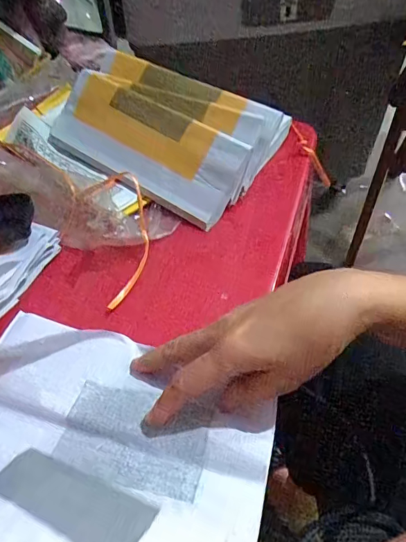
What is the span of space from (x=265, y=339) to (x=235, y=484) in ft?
0.331

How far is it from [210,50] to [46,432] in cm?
78.8

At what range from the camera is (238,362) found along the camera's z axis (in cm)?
26.8

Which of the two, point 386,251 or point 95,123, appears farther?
point 386,251

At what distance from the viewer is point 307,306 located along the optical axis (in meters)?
0.271

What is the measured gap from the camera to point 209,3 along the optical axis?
73.3 centimetres

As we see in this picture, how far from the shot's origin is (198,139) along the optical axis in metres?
0.448

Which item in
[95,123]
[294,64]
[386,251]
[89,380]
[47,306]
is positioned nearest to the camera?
[89,380]

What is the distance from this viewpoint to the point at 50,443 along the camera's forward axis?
306 mm

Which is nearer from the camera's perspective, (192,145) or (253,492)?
(253,492)

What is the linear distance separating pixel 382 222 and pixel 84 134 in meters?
0.869

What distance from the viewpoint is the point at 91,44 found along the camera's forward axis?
4.692 feet

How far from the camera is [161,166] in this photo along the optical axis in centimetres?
46.0

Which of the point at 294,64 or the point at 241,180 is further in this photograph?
the point at 294,64

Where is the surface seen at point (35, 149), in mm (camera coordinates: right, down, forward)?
(-200, -146, 511)

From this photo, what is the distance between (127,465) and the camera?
0.964 ft

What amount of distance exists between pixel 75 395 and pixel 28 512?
0.294ft

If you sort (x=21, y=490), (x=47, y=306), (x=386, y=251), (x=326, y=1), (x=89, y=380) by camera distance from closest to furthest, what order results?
(x=21, y=490) < (x=89, y=380) < (x=47, y=306) < (x=326, y=1) < (x=386, y=251)

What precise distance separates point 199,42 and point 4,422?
765 millimetres

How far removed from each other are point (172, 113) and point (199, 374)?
0.307 metres

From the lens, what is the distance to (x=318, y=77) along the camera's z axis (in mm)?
914

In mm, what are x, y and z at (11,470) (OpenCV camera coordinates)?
(-128, 133, 284)

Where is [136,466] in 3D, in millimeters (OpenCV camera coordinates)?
(-46, 134, 293)
